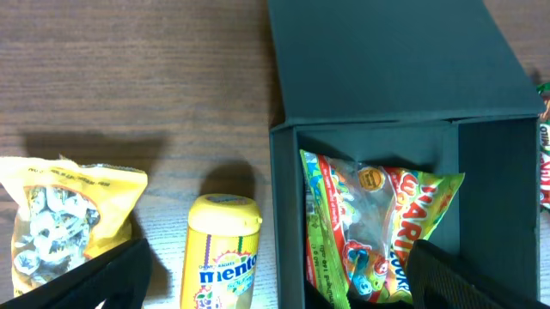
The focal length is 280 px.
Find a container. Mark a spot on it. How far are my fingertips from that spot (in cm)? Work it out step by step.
Where the fingertips would meet: pixel (274, 253), depth ≈ 9.5 cm
Container: pixel (224, 219), depth ≈ 19.8 cm
Forward = object depth − fingertip depth = 19.8 − 9.5 = 10.3 cm
Right of the fingertips ≈ -3.7 cm
Down from the fingertips ≈ 1.2 cm
Total distance = √(forward² + right² + down²) = √(10.3² + (-3.7)² + 1.2²) = 11.0 cm
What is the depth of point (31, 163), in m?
0.194
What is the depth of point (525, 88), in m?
0.212
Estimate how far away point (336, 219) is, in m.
0.237
